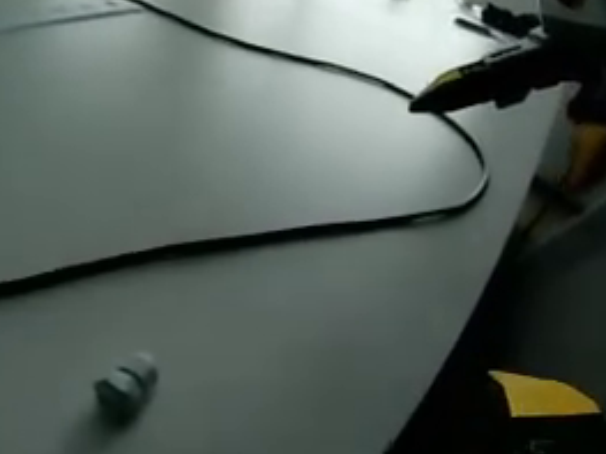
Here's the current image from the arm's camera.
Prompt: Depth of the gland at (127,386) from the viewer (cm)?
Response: 21.2 centimetres

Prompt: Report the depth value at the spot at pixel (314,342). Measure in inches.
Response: 11.4 inches

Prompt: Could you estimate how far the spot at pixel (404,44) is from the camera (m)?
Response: 0.883 metres

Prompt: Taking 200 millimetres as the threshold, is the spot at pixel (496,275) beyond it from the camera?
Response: yes

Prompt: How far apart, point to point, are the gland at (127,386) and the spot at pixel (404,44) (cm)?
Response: 84.1 centimetres

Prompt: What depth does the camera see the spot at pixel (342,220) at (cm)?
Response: 39.1 centimetres

